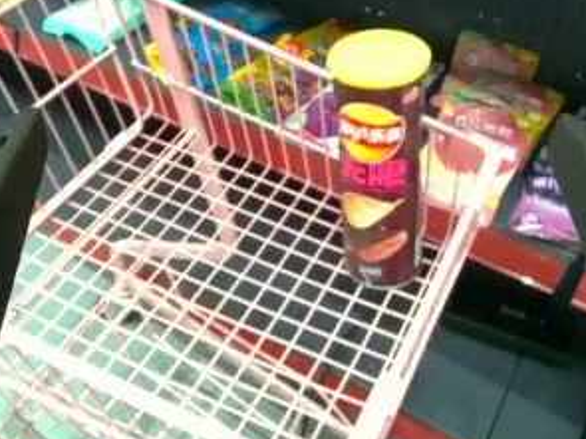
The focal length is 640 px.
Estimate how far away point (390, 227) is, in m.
0.48
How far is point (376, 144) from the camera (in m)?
0.44
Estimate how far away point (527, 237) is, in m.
0.68
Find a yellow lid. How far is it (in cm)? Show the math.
Position in the image: (380, 56)
Opposite edges: (326, 59), (430, 59)
Size in pixels = 430 − 326 = 104 px
Physical size ≈ 6.7 cm
Depth = focal length × physical size ÷ size in pixels = 640 × 6.7 ÷ 104 = 41.2 cm
